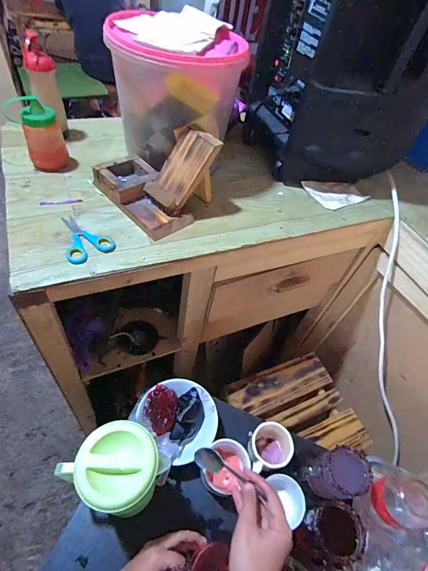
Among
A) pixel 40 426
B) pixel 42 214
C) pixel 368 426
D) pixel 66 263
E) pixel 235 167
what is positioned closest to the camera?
pixel 66 263

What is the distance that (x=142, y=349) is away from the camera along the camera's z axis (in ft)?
2.69

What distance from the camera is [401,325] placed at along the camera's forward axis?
2.602ft

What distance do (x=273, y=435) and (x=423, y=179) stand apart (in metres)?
0.79

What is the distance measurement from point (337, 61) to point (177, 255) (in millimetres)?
452

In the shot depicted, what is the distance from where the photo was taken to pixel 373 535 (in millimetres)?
598

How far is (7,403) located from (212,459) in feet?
4.01

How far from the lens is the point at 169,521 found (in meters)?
0.58

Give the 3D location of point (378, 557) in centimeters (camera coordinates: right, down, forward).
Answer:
(29.9, 49.3, 57.7)

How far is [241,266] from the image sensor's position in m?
0.65

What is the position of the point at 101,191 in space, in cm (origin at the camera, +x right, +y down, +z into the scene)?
(-22.7, -19.0, 64.4)

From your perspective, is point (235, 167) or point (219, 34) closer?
point (219, 34)

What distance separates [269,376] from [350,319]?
29.4 cm

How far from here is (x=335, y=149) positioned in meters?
0.69

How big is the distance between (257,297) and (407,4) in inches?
22.41

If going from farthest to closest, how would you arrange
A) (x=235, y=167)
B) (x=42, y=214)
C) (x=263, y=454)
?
(x=235, y=167) → (x=263, y=454) → (x=42, y=214)

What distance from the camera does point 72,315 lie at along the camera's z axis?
70.1 cm

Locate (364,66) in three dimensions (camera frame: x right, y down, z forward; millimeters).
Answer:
(271, -395, 574)

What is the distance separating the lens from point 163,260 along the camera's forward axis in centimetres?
54.9

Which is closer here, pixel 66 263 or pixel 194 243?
pixel 66 263

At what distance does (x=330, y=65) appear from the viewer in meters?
0.58

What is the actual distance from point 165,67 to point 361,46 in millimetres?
342

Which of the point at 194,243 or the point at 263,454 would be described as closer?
the point at 194,243
